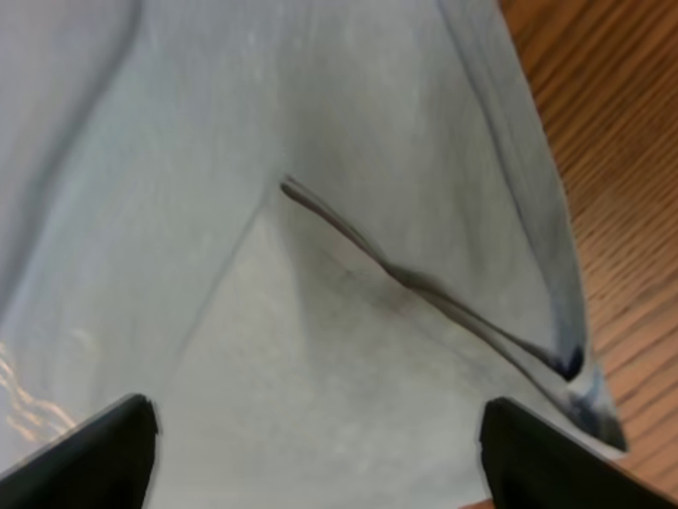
depth excess of the spot at pixel (x=379, y=366) over the spot at pixel (x=459, y=163): 34 millimetres.
nearer item, the spot at pixel (x=404, y=238) vs the spot at pixel (x=312, y=437): The spot at pixel (x=404, y=238).
depth at the spot at pixel (x=27, y=118): 165 millimetres.
